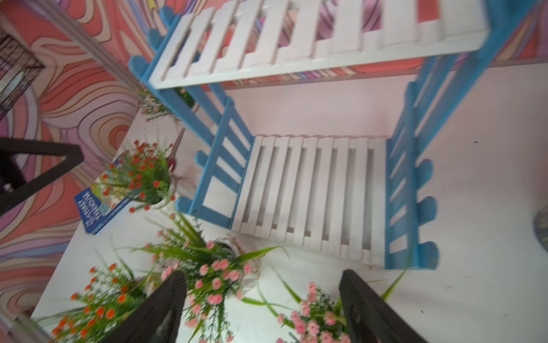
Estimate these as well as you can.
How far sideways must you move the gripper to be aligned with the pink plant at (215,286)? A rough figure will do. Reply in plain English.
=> The side offset from the fingertips to the pink plant at (215,286) works out to 2 centimetres left.
